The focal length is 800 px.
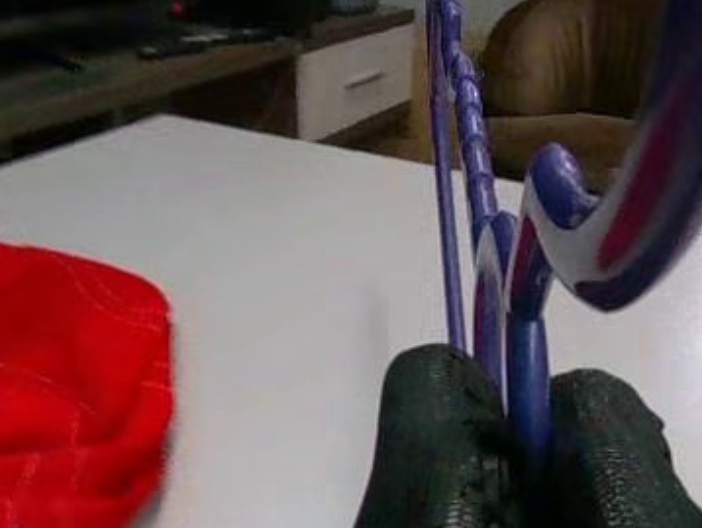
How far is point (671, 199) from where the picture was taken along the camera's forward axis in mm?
61

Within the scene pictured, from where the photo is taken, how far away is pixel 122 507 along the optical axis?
271mm

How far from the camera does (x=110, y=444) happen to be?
285 millimetres

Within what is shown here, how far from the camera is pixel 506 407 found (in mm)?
80

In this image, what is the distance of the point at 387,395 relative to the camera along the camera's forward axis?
0.270ft

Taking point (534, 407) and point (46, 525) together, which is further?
point (46, 525)

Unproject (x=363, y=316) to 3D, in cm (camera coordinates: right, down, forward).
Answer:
(0.8, 2.8, 41.9)

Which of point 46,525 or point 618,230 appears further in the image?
point 46,525

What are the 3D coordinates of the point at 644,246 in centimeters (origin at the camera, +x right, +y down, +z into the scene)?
(2.3, -0.1, 6.1)

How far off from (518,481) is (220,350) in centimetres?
33.1

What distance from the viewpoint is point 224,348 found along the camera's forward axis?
1.296 feet

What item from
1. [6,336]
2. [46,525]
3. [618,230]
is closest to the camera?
[618,230]

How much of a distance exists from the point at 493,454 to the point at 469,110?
10.2 cm

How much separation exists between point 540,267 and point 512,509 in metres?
0.024

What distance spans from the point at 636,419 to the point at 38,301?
0.323m

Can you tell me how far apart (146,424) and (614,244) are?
275 millimetres

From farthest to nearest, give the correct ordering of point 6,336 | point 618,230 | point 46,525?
point 6,336 > point 46,525 > point 618,230

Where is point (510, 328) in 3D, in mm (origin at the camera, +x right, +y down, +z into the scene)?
(17, 7, 82)

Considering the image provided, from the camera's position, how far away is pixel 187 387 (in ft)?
1.197

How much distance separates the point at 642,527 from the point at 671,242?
0.075 ft

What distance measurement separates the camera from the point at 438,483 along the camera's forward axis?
0.212ft

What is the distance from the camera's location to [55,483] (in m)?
0.258
